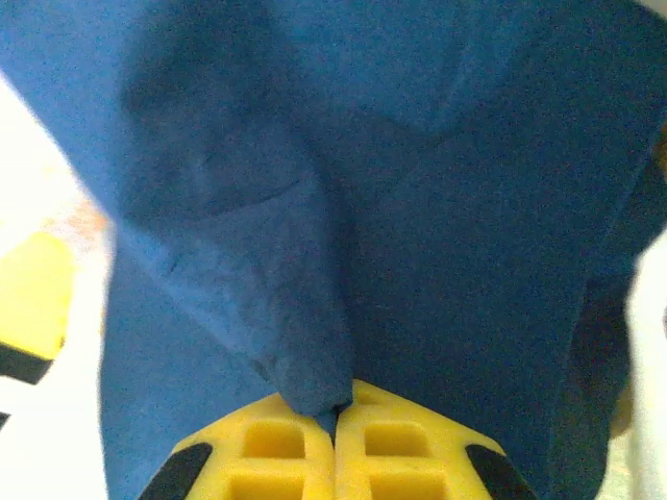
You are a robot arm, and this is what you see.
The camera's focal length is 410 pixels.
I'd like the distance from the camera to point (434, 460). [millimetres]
60 millimetres
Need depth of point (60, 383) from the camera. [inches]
22.5 inches
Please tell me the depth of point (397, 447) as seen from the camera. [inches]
2.8 inches
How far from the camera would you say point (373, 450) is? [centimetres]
7.2 centimetres
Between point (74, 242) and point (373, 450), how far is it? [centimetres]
65.0 centimetres
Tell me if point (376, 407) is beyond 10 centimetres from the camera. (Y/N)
N
